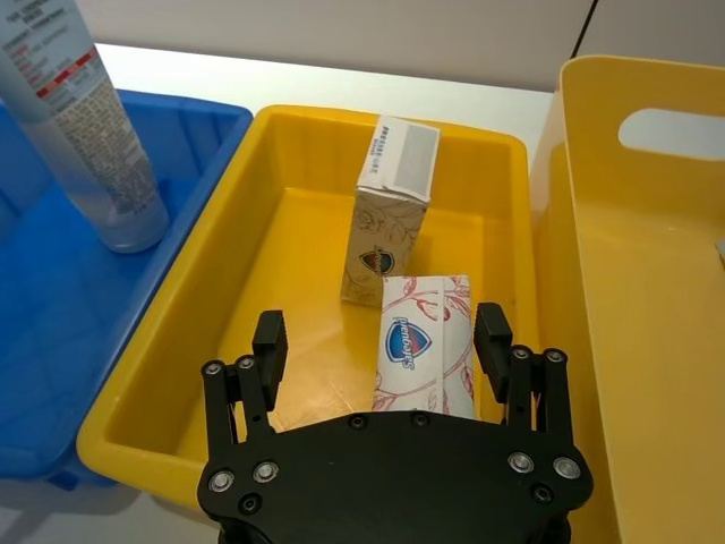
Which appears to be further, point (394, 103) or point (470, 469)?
point (394, 103)

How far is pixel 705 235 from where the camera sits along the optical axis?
0.330 meters

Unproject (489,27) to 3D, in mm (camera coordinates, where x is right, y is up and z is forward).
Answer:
(113, 219, 399)

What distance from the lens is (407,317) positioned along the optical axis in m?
0.162

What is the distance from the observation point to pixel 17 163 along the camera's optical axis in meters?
0.297

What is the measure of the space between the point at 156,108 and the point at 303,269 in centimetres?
14.6

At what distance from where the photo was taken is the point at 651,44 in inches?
15.55

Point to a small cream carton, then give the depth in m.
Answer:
(421, 343), 0.155 m

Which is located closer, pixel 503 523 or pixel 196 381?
pixel 503 523

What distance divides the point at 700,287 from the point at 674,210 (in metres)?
0.060

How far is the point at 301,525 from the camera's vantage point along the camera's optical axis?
0.305 ft

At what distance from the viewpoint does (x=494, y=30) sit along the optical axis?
0.399m

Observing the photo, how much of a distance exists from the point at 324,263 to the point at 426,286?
5.66 inches

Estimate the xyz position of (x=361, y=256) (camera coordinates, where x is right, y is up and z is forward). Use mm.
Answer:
(-2, 7, 245)

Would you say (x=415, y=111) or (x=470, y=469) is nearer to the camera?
(x=470, y=469)

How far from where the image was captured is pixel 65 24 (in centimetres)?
19.2

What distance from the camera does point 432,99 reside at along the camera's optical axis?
1.410 ft

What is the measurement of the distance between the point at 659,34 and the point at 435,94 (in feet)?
0.653
